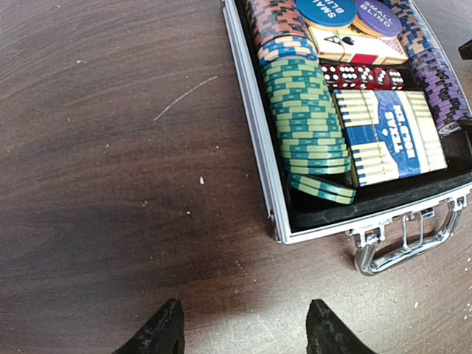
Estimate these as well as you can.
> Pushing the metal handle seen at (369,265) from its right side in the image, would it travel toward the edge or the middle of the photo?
the middle
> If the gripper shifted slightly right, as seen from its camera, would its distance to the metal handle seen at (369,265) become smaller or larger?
smaller
